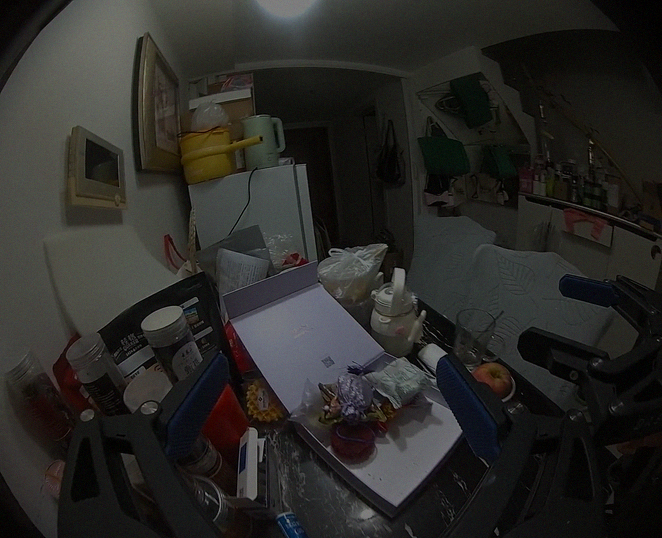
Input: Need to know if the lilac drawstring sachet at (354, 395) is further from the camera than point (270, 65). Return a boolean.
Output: False
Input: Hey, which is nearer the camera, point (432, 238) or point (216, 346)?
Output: point (216, 346)
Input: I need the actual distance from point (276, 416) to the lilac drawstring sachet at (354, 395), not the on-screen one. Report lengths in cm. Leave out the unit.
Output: 15.6
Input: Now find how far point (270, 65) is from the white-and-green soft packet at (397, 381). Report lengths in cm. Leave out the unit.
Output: 185.1
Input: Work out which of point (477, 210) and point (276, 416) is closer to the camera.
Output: point (276, 416)
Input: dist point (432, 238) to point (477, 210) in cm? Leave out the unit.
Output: 156.0
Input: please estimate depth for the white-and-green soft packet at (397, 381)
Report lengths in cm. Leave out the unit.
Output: 36.2
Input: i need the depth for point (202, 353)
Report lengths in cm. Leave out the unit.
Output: 37.3
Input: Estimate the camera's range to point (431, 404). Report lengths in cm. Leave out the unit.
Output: 39.9
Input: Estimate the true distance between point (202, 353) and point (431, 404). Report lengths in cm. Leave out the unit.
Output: 41.1
